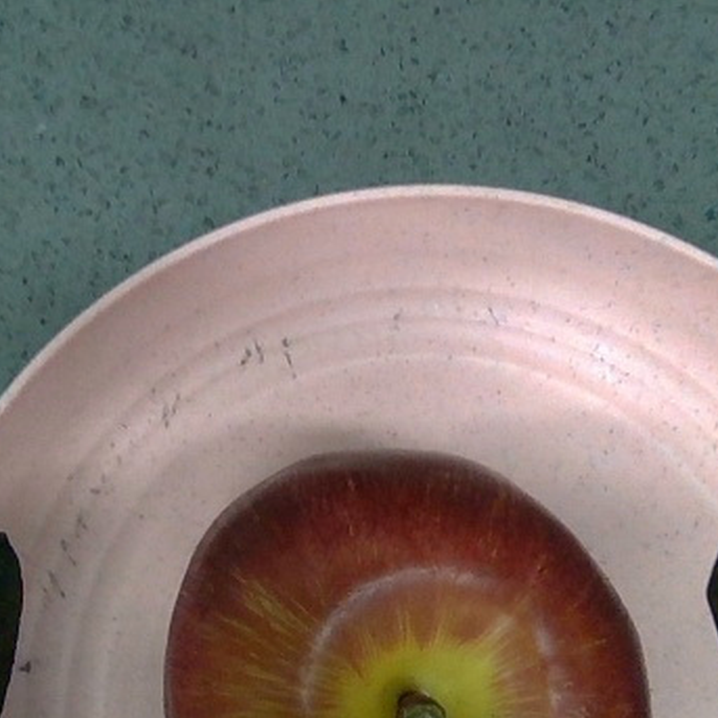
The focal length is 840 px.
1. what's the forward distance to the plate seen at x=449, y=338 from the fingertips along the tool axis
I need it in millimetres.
That'd be 99 millimetres.
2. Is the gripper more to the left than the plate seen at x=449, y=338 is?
Yep.
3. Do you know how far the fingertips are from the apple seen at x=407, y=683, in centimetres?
Around 2.2 centimetres to the apple seen at x=407, y=683.
